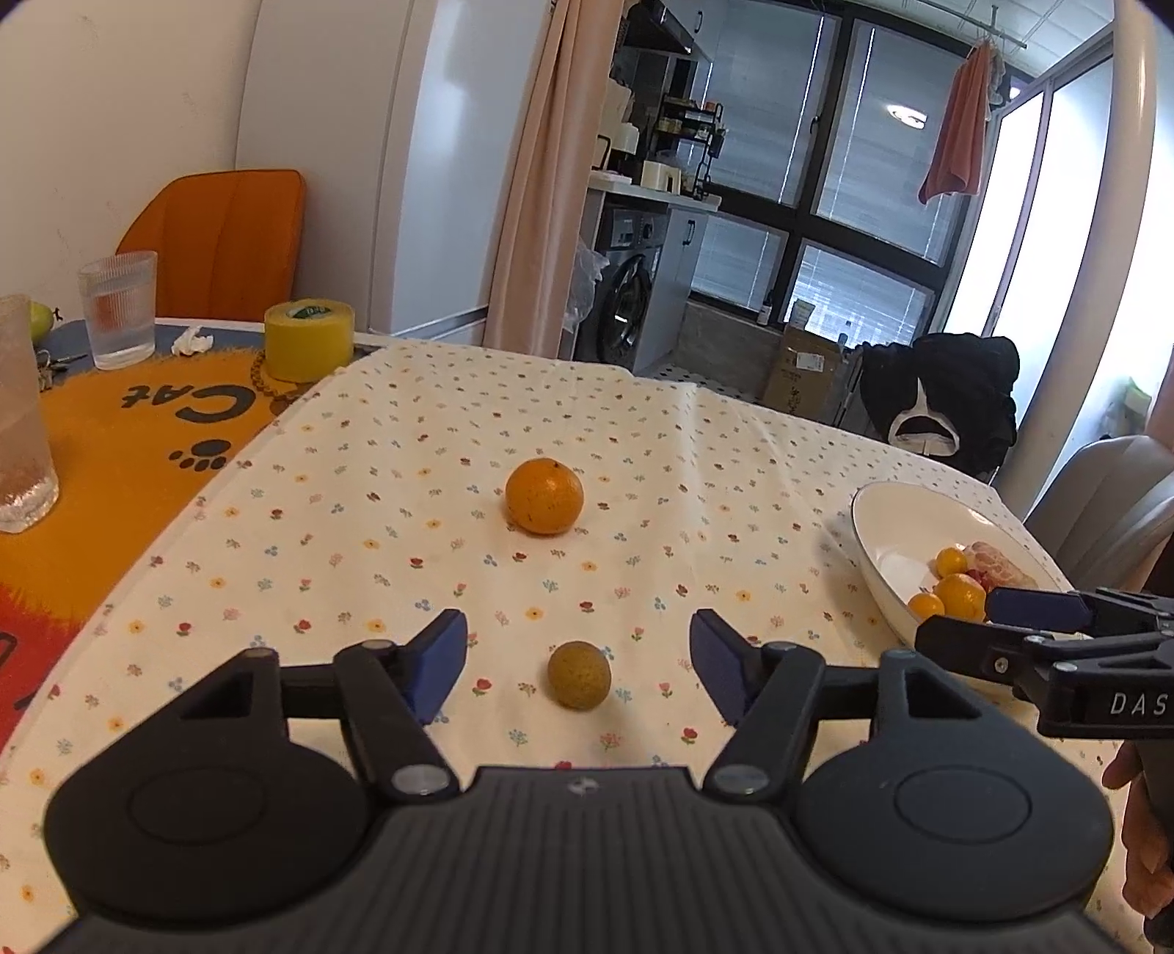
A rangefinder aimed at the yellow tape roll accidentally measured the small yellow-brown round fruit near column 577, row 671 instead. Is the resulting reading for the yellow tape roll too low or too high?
Too low.

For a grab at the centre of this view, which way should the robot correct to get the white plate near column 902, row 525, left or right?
Right.

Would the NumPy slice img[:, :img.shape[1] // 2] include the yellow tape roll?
Yes.

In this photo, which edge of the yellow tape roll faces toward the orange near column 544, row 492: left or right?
Right.

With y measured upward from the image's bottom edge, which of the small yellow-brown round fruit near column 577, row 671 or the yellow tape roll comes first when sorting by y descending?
The yellow tape roll.

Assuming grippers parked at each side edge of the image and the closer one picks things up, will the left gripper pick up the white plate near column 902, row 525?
No.

